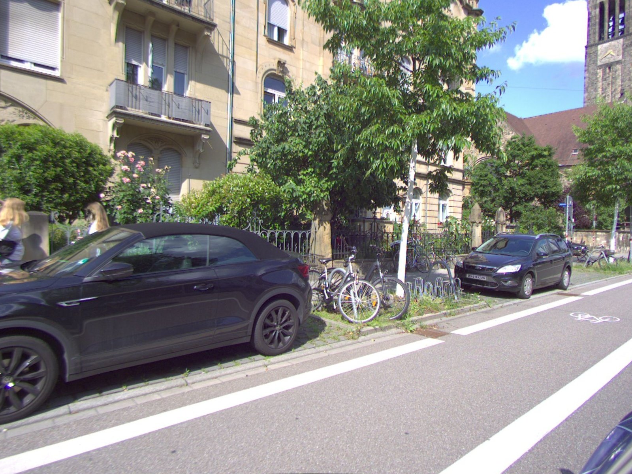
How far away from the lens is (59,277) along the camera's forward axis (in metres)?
3.27

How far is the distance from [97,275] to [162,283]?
0.56 metres

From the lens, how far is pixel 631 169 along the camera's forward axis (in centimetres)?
1743

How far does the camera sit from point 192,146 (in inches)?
570

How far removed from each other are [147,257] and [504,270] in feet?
25.8

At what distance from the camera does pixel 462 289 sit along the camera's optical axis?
10341 millimetres

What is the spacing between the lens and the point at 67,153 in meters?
8.63

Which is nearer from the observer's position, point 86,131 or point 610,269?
point 86,131

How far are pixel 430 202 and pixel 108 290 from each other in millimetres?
22748

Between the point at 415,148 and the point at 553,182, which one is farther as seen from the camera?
the point at 553,182

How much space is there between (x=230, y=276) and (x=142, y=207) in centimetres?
619

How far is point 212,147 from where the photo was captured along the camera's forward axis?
1500 centimetres

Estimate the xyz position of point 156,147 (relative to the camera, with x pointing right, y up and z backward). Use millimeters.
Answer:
(-5626, 3019, -13733)

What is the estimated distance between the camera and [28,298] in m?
3.04

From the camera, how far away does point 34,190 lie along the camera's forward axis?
8.41 meters

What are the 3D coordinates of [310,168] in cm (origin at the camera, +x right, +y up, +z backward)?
(-16, 198, -1166)

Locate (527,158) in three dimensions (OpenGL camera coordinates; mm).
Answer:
(21993, 7817, -40752)

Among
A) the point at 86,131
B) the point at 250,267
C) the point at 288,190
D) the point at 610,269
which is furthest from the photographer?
the point at 610,269

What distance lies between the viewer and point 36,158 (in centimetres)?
817

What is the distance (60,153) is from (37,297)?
682cm

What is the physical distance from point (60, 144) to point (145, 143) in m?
5.07

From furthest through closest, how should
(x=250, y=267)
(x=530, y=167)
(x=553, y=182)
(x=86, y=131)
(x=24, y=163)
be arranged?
(x=530, y=167), (x=553, y=182), (x=86, y=131), (x=24, y=163), (x=250, y=267)

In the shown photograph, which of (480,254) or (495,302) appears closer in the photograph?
(495,302)
